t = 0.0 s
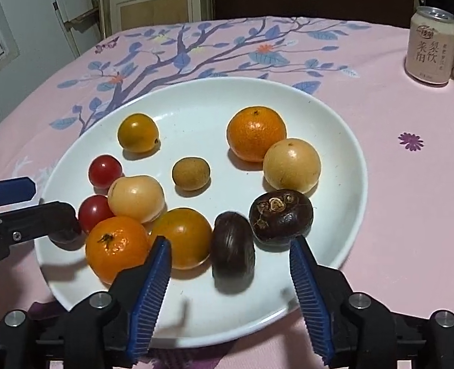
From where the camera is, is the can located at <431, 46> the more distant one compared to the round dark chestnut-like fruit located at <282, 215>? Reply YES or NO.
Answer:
YES.
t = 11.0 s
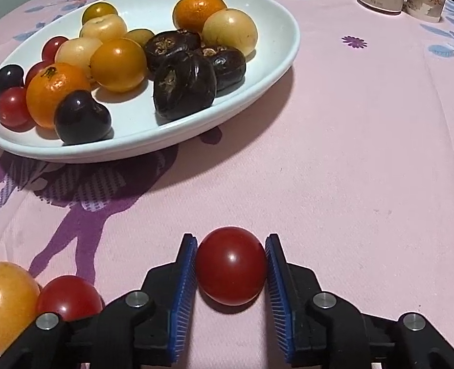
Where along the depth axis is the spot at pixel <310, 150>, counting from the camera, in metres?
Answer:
About 0.169 m.
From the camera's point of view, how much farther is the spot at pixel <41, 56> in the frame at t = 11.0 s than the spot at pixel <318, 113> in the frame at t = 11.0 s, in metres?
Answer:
About 0.028 m.
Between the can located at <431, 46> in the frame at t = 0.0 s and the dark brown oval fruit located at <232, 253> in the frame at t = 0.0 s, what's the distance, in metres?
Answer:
About 0.326 m.
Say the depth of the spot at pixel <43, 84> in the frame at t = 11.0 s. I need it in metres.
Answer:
About 0.152 m.
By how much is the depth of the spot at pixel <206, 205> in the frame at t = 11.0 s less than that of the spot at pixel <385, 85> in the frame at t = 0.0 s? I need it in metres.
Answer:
0.161 m.
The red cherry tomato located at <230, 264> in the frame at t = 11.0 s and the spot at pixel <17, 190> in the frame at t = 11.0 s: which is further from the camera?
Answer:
The spot at pixel <17, 190> in the frame at t = 11.0 s.
